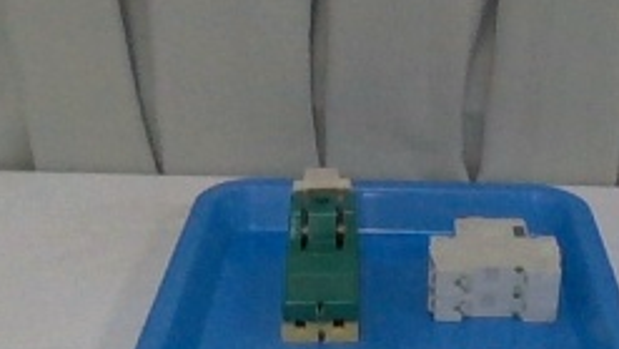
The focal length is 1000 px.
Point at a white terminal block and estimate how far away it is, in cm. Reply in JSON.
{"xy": [494, 269], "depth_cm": 58.0}
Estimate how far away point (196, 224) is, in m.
0.625
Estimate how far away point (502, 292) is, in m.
0.587
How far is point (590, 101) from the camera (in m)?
0.697
